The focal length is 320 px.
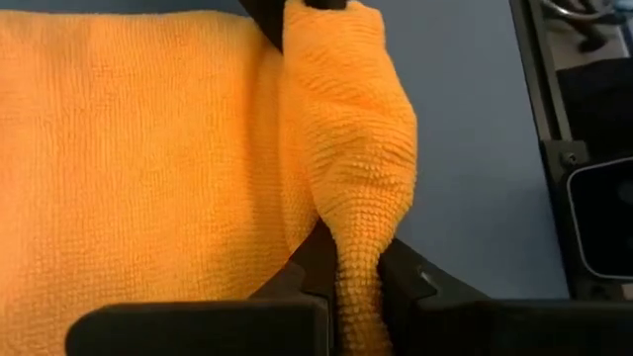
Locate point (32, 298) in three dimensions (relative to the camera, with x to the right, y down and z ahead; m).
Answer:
(-0.077, 0.031, 0.085)

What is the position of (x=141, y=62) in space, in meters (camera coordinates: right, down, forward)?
(-0.061, -0.041, 0.110)

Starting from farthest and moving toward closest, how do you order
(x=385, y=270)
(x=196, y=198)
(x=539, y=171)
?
(x=539, y=171) > (x=196, y=198) > (x=385, y=270)

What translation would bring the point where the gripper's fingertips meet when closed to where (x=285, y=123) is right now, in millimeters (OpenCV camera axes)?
(-22, -40, 4)

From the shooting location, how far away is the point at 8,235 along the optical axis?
0.09 meters

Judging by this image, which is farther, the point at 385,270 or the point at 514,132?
the point at 514,132

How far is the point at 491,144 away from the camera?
138 mm

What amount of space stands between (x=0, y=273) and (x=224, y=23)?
10.4 cm

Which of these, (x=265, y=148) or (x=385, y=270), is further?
(x=265, y=148)

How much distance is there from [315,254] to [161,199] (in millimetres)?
55

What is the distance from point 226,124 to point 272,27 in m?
0.04

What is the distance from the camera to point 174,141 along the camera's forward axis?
0.11 metres

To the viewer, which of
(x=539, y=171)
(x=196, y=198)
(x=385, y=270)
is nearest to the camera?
(x=385, y=270)

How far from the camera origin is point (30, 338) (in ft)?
0.27

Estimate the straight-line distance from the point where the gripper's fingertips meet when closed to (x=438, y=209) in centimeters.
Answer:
3.9

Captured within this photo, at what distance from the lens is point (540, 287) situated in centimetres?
12.6

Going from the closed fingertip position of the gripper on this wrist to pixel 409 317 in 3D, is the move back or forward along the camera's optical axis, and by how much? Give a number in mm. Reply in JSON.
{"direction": "back", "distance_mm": 52}

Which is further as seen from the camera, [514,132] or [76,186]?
[514,132]

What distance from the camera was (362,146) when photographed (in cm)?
9.5

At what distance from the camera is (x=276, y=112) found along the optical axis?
0.12m

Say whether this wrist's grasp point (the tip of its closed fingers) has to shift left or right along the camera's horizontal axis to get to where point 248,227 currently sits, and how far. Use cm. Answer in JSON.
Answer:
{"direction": "left", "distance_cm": 3.3}

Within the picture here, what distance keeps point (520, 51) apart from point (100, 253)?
7.65 inches

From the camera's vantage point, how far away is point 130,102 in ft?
0.35

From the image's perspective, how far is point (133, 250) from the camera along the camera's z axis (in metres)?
0.09

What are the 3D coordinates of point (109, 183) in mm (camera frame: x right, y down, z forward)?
(-65, 1, 98)

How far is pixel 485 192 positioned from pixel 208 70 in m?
0.12

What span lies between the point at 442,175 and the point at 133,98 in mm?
116
